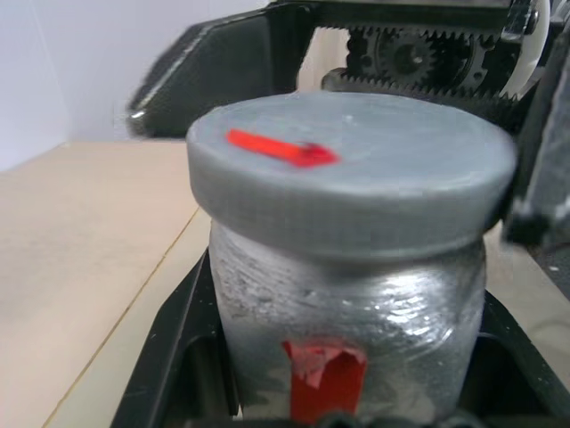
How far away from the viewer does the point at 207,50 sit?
0.068 meters
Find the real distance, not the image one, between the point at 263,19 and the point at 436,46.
0.046 meters
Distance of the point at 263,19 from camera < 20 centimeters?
yes
